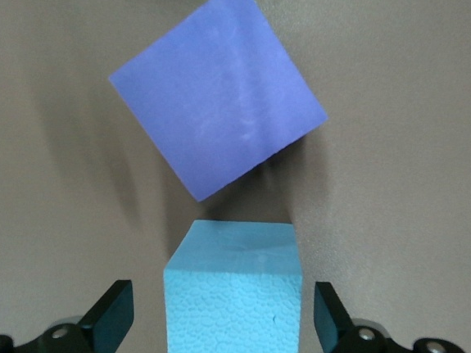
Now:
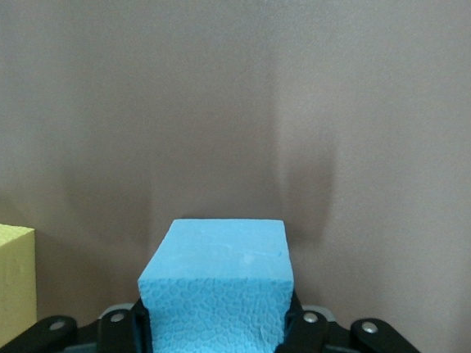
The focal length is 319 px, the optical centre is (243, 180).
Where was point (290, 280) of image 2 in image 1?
moved
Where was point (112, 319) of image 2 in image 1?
on the gripper
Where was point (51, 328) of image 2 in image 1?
on the gripper
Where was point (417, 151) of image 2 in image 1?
out of view
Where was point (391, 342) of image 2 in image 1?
on the gripper
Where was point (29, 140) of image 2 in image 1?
out of view
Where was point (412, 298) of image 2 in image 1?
out of view
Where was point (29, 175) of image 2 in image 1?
out of view
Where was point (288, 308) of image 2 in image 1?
on the gripper
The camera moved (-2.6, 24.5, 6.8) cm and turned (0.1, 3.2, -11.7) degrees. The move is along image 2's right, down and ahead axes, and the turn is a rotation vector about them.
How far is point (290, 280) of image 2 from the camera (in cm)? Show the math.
In image 1: it moved, so can't triangulate
Depth by eye ≈ 12.0 cm
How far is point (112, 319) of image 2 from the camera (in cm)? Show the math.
In image 1: it moves with the camera, so can't triangulate
Depth by eye ≈ 11.3 cm
